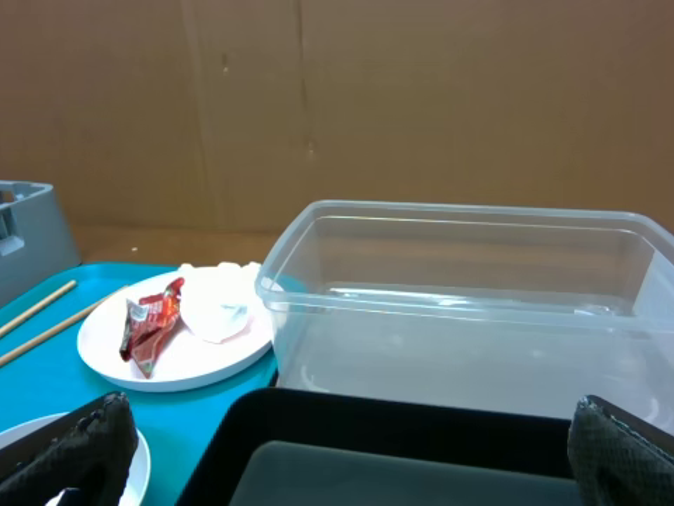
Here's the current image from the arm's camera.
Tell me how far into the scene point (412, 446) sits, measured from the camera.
29.8 cm.

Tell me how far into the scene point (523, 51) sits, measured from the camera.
50.3 cm.

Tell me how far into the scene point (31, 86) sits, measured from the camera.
64.0 cm.

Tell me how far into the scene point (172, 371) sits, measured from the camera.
38.4 cm.

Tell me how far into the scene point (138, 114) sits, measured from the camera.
62.6 cm.

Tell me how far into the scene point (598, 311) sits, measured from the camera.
43.2 cm.

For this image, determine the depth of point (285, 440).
31.7 cm.

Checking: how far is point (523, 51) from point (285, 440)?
47.1 cm.

